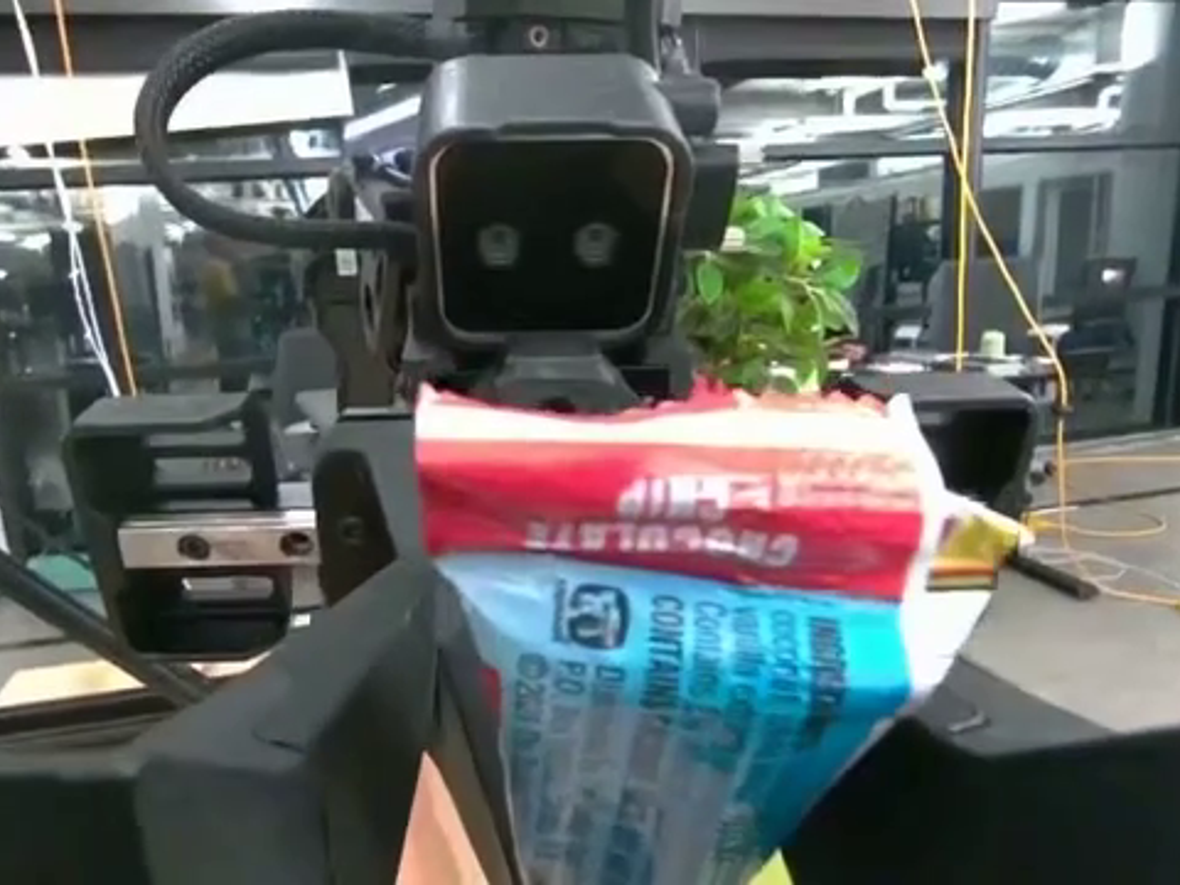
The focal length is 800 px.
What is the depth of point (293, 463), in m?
0.17
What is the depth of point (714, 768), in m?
0.06
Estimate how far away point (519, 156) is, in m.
0.14
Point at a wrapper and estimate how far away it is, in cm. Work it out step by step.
Position in the image: (687, 544)
Opposite edges: (475, 637), (964, 637)
Apparent size = 964 − 475 = 489 px
Real size ≈ 3.5 cm
Depth = focal length × real size / apparent size = 800 × 3.5 / 489 = 5.7 cm
